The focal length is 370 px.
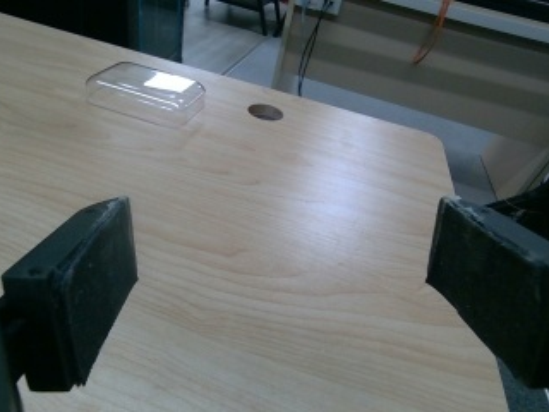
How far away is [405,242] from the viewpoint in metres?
0.34

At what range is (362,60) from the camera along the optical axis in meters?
1.65

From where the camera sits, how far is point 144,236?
0.29 metres

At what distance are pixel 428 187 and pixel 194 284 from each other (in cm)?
28.2

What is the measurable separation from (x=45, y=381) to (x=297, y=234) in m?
0.26

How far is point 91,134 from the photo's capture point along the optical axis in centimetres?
38.6

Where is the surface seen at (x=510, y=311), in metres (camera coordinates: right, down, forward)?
(0.048, 0.022, 0.077)

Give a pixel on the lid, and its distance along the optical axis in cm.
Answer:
[146,93], 41.2 cm

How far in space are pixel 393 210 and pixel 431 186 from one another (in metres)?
0.08

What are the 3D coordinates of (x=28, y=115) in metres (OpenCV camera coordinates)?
(-0.267, -0.098, 0.393)

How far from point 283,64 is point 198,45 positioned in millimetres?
1611

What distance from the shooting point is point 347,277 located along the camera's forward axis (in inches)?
11.42

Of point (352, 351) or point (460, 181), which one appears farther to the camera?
point (460, 181)

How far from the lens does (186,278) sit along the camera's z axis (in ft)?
0.85

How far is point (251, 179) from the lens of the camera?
0.37 m

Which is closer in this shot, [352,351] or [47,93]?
[352,351]

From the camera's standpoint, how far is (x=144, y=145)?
1.271 feet
